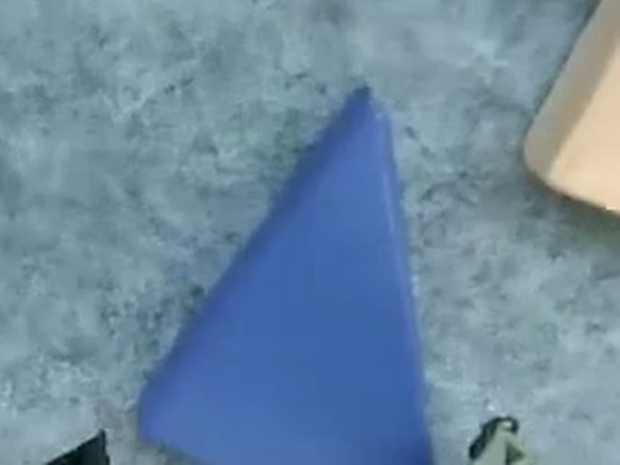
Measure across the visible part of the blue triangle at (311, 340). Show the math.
True size ≈ 3.0 cm
Edges: (163, 359), (416, 327)
Apparent size = √((416 - 163)² + (359 - 327)²) = 255 px
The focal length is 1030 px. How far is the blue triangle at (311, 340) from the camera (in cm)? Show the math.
Distance = focal length × true size / apparent size = 1030 × 3.0 / 255 = 12.1 cm
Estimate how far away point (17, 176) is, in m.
0.114
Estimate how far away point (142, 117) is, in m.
0.111
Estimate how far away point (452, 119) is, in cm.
11.1
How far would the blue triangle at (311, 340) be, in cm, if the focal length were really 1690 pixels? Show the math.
Distance = focal length × true size / apparent size = 1690 × 3.0 / 255 = 19.9 cm
